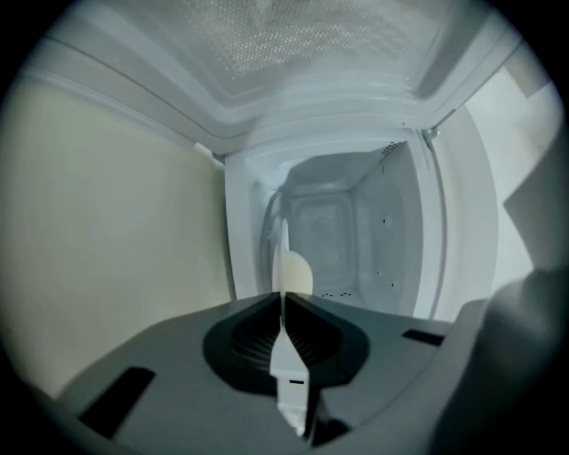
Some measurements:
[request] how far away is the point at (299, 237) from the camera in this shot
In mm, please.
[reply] About 371 mm
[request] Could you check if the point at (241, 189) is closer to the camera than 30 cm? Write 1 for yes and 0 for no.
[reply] 1
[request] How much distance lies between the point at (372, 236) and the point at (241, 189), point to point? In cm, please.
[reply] About 26.5 cm
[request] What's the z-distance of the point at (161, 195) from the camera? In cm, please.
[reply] About 9.0 cm
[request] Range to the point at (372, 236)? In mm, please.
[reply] About 251 mm
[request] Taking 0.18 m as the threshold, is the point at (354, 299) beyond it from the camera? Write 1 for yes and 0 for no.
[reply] 1
